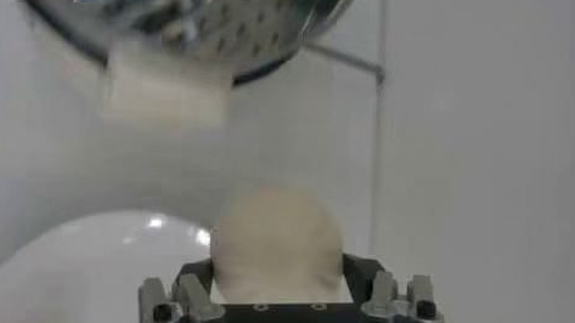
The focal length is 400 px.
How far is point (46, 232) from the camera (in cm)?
38.6
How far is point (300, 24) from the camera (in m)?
0.363
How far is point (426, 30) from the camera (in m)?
0.638
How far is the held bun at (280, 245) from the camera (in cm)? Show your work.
Actual size ~ 7.7 cm
Endpoints: (211, 250), (343, 242)
Apparent size = sqrt((343 - 211)**2 + (250 - 242)**2) = 132 px
Depth = focal length * actual size / apparent size = 400 * 7.7 / 132 = 23.3 cm
